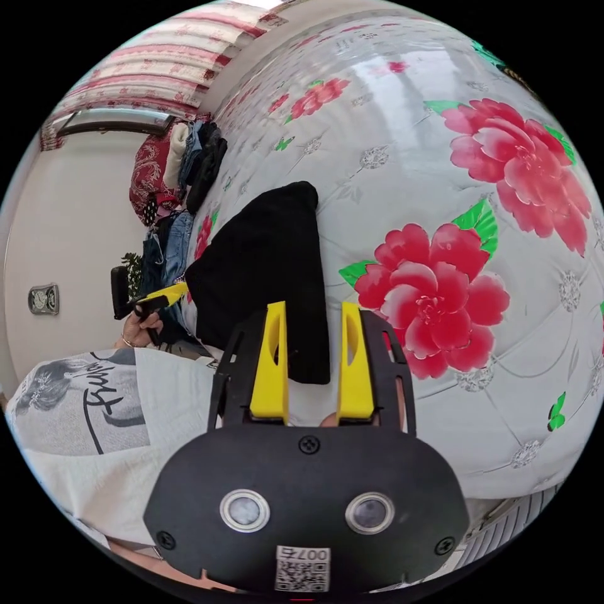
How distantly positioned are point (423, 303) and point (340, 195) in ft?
0.473

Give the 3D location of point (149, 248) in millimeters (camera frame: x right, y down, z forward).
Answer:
(-802, -311, 684)

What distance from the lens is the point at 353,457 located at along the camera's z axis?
4.0 centimetres

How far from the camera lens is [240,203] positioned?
1.103ft

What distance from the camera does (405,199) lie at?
0.129 metres

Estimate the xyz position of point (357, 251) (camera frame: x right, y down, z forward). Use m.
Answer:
(0.054, -0.056, 0.164)

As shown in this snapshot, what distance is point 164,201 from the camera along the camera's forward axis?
40.87 inches

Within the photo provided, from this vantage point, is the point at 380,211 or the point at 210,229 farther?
the point at 210,229

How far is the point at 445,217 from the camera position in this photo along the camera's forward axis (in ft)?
0.351

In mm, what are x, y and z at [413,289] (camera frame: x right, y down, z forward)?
(92, -16, 131)

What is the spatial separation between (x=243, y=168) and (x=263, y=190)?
0.173m

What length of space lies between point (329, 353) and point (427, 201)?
17.5 centimetres

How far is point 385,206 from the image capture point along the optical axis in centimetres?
14.2

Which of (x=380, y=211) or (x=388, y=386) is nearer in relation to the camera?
(x=388, y=386)

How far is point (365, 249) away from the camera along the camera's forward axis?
0.521ft

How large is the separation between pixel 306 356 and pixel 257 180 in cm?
33.9

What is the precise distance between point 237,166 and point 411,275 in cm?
51.9

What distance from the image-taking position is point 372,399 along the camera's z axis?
62 millimetres

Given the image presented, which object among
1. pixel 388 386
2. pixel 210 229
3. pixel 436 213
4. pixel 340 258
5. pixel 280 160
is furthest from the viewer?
pixel 210 229

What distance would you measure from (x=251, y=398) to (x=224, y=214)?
1.545ft

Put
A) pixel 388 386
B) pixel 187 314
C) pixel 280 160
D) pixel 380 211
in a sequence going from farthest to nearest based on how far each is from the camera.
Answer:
1. pixel 187 314
2. pixel 280 160
3. pixel 380 211
4. pixel 388 386

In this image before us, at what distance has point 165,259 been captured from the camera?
70.4cm

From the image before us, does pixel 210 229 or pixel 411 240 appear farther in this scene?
pixel 210 229
